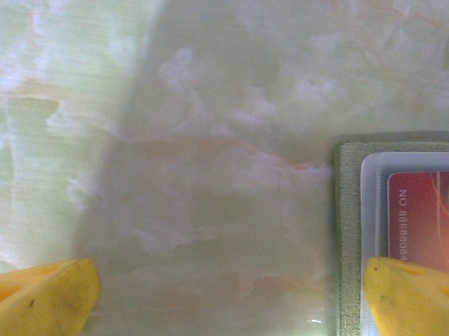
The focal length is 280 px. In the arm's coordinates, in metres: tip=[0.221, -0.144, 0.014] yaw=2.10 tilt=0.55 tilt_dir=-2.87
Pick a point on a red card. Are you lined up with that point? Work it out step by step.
Red card: pixel (418, 204)
Spot straight below the gripper: (225, 250)
Offset right in the image ≈ 0.070 m
Offset up in the image ≈ 0.017 m
Image right, in the arm's axes = (cos(yaw), sin(yaw)) = (cos(2.10), sin(2.10)) = (-0.505, 0.863)
Image up, in the arm's axes = (-sin(yaw), cos(yaw)) = (-0.863, -0.505)
Move = offset right × image right + offset up × image up = 0.070 × (-0.505, 0.863) + 0.017 × (-0.863, -0.505) = (-0.050, 0.052) m
Target = tip + move = (0.221, -0.144) + (-0.050, 0.052) = (0.171, -0.092) m
Distance to move = √((-0.050)² + 0.052²) = 0.072 m
Lined up (within 0.02 m)? 0.072 ≥ 0.02, so no
